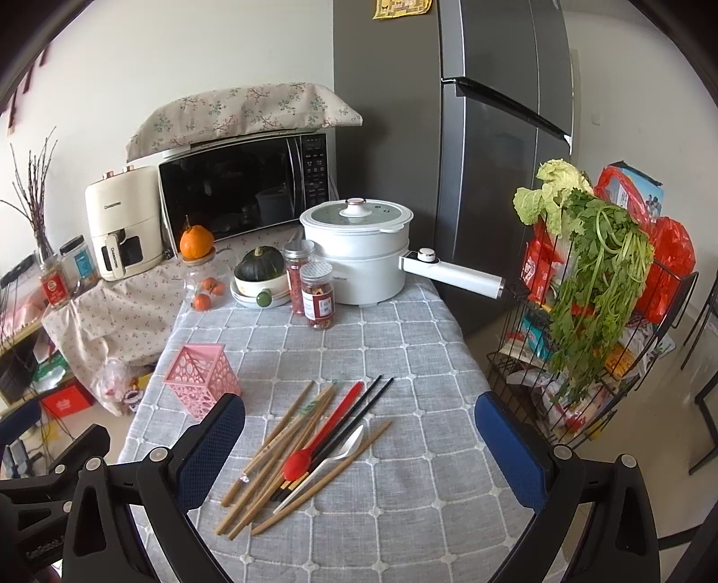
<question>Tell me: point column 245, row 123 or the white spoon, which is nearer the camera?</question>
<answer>The white spoon.</answer>
